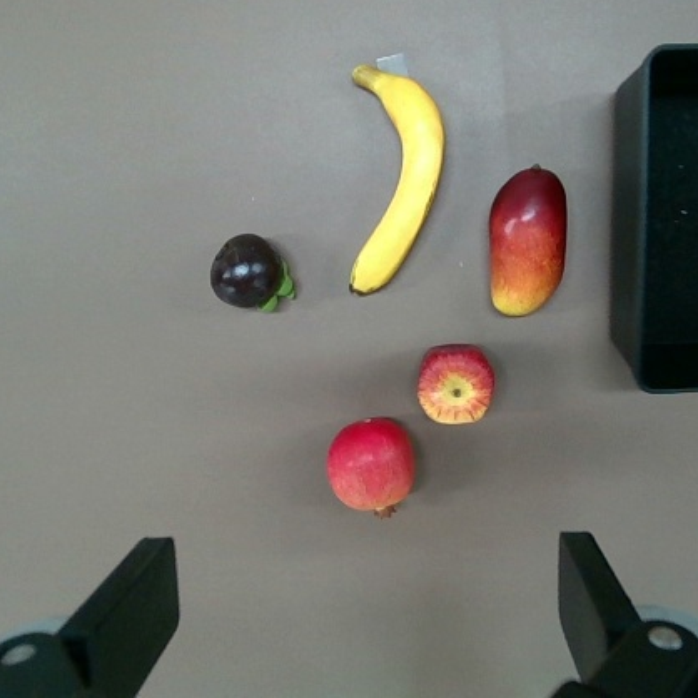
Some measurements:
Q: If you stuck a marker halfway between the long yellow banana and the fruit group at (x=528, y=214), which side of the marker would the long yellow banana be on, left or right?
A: left
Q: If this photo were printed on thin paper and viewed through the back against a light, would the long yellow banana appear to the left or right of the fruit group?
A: right
